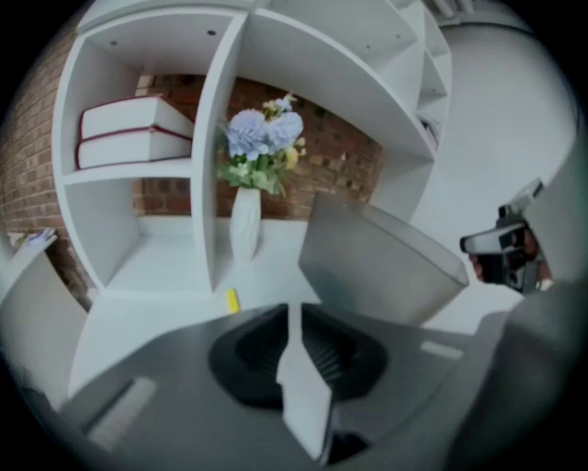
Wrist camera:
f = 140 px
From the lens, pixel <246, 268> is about 0.365 m away.
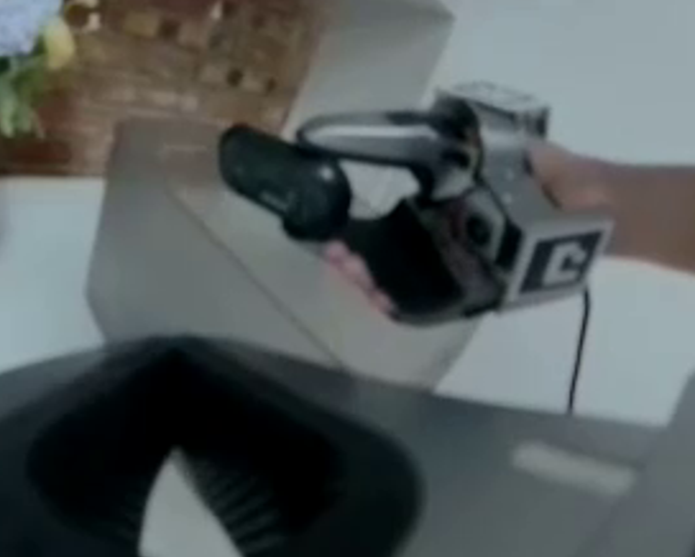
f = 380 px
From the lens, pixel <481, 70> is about 0.611 m away.
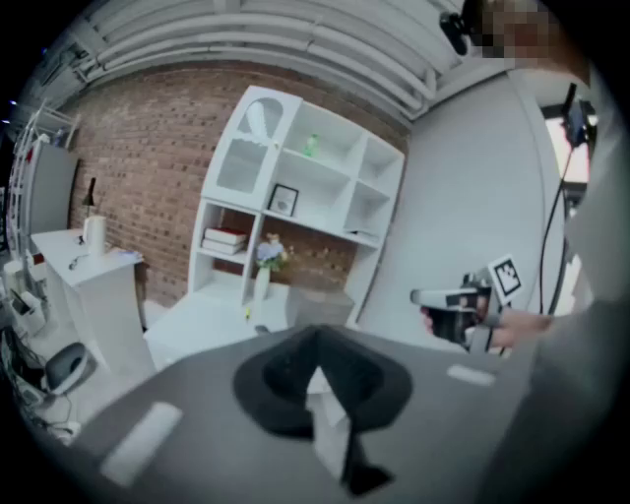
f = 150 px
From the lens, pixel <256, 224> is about 0.663 m away.
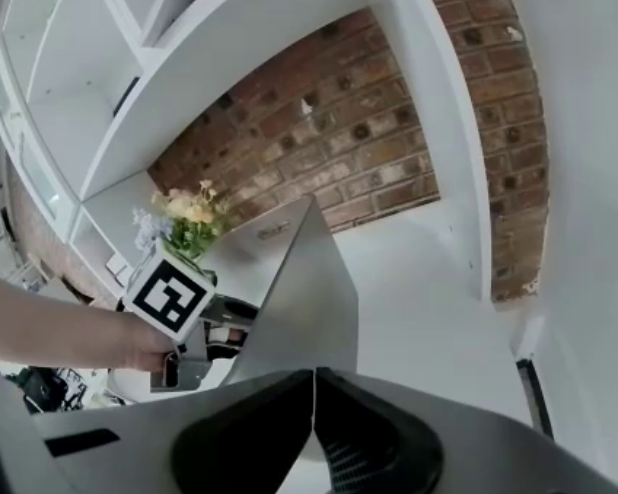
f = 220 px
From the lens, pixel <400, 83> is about 0.395 m away.
